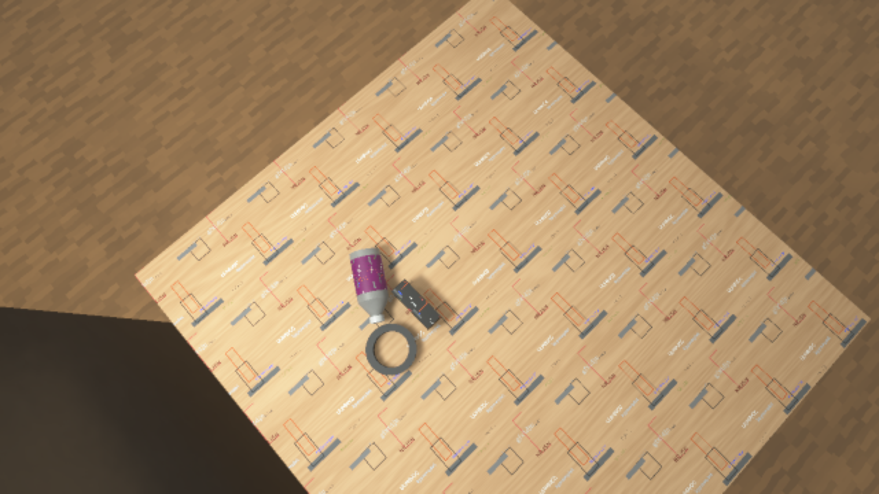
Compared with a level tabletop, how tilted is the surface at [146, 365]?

90 deg

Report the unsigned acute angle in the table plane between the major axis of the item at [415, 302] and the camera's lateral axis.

46 deg

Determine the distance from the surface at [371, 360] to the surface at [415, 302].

15.4 cm

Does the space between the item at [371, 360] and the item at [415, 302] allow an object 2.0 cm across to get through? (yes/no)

yes

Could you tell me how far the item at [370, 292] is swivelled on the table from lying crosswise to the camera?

78 deg

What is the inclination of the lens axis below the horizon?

77 deg

